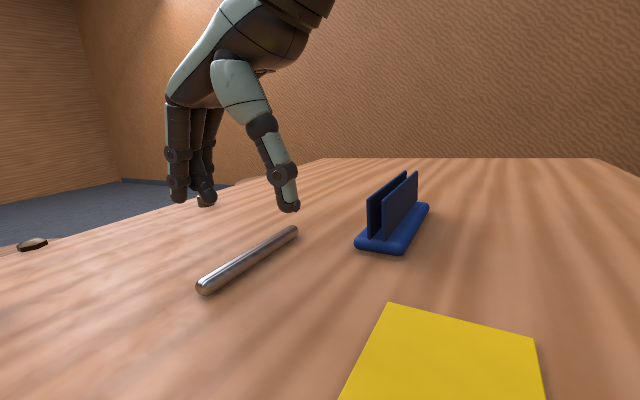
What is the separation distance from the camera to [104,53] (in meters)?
4.46

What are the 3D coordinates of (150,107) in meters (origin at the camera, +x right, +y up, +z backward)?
(-2.558, 1.396, -4.252)

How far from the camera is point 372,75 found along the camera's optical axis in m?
2.54

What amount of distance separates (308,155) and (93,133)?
4460 millimetres

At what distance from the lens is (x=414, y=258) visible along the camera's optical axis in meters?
0.25

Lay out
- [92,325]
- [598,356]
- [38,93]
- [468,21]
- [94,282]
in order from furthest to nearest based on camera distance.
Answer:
1. [38,93]
2. [468,21]
3. [94,282]
4. [92,325]
5. [598,356]

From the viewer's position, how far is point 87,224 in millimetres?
2868

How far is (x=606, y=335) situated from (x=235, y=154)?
3.77 m

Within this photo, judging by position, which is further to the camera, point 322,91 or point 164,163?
point 164,163

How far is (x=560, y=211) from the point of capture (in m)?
0.33

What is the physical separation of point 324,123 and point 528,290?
283.9cm

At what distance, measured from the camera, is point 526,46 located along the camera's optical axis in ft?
6.48

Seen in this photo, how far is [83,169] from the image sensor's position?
16.319 ft

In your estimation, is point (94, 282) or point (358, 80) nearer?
point (94, 282)

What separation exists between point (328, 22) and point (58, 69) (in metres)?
4.80

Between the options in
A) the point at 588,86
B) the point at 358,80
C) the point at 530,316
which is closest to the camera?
the point at 530,316

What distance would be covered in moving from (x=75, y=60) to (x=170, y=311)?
656.3 cm

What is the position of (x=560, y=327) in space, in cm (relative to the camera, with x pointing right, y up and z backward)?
(13.7, -7.3, -16.1)

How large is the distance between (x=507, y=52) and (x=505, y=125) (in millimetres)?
514

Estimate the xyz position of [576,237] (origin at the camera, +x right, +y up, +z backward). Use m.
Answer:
(0.242, -0.035, -0.265)

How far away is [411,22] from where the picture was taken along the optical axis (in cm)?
227.8

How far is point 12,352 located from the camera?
6.83 inches

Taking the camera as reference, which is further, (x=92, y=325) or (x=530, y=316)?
(x=92, y=325)
